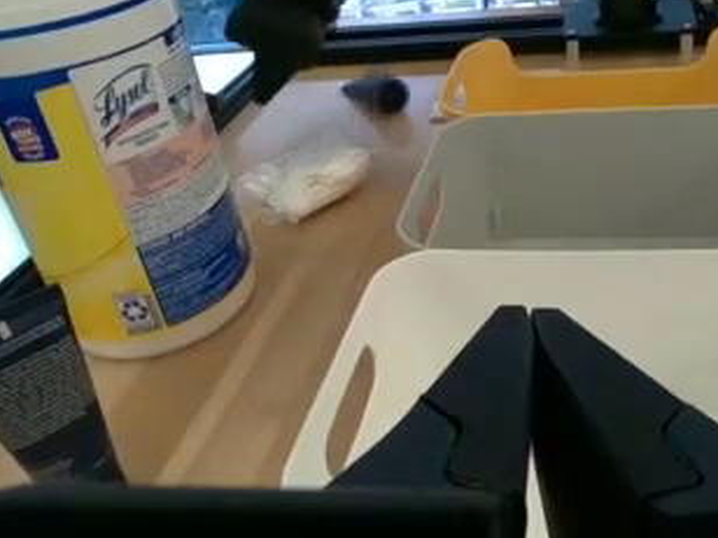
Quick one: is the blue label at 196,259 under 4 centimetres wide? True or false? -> false
